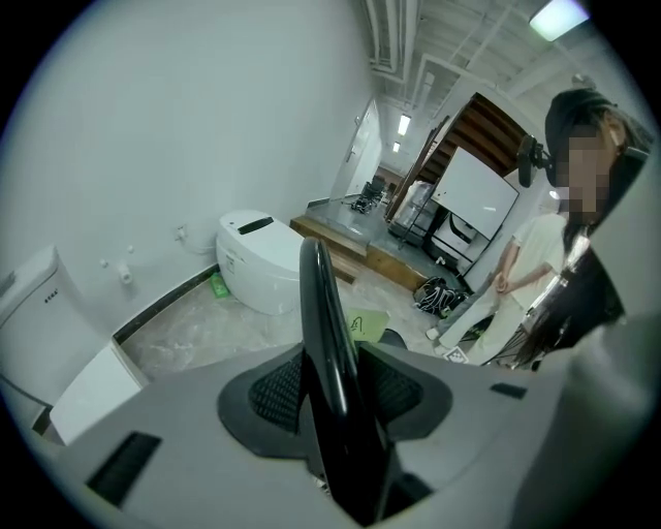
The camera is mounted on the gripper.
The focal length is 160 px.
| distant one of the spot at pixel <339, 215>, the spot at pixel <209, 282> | spot at pixel <339, 215> |
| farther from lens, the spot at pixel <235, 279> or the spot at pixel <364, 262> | spot at pixel <364, 262> |
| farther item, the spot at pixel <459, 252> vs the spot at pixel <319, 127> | spot at pixel <459, 252> |
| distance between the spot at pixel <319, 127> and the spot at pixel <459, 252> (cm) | 288 |
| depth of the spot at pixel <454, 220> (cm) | 228 |
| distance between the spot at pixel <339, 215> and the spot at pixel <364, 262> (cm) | 100 |
